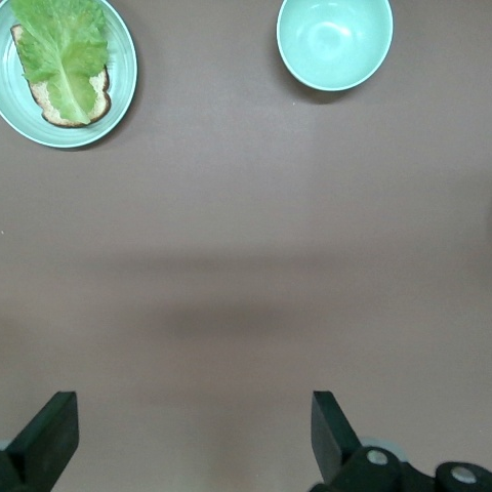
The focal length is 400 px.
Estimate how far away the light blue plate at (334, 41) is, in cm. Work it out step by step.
True span: about 13.5 cm
Edges: (278, 45), (390, 45)
Span in pixels = 390 - 278 = 112 px
Distance = focal length * true span / span in pixels = 400 * 13.5 / 112 = 48.2 cm
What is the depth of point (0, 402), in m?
0.623
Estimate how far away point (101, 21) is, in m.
0.499
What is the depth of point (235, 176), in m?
0.548
